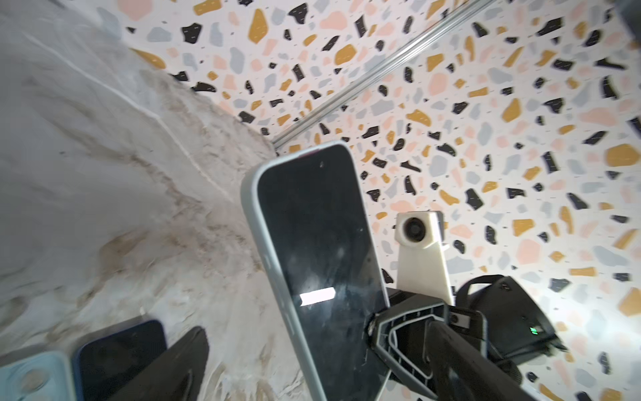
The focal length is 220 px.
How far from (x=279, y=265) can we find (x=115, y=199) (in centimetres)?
28.3

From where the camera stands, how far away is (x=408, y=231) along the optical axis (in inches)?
8.50

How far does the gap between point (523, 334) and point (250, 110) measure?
2.298ft

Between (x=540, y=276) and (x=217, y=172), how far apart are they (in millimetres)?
813

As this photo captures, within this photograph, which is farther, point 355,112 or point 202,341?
point 355,112

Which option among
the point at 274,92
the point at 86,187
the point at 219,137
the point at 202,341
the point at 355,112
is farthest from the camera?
the point at 355,112

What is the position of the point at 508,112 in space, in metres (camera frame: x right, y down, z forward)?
(0.527, -0.255, 0.614)

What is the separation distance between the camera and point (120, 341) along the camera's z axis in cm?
21.0

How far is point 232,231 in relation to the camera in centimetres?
42.1

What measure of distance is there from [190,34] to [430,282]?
55.5 centimetres

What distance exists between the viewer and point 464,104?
0.65m

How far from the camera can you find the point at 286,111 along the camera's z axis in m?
0.72

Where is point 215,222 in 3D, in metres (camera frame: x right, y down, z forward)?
(-0.177, 0.018, 0.392)

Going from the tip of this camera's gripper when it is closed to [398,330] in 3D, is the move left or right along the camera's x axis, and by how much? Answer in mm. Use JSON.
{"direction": "right", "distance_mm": 66}

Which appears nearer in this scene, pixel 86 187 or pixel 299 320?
pixel 299 320

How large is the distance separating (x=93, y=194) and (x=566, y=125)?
96.4cm

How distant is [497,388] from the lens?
0.198ft

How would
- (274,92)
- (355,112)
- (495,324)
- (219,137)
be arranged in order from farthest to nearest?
(355,112) → (274,92) → (219,137) → (495,324)

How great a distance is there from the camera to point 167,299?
271 millimetres

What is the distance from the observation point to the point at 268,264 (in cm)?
9.4

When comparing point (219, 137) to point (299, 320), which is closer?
point (299, 320)

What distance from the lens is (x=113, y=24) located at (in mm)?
370

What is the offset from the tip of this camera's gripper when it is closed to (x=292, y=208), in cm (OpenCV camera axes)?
(-1.0, -5.2, 0.5)

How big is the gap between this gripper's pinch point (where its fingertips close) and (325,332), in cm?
1.9

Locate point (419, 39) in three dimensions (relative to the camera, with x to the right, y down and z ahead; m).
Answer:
(0.300, -0.468, 0.653)

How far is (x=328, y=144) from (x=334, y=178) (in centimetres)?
1.6

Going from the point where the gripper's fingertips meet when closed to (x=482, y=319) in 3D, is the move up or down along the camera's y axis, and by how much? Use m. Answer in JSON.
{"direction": "down", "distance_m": 0.027}
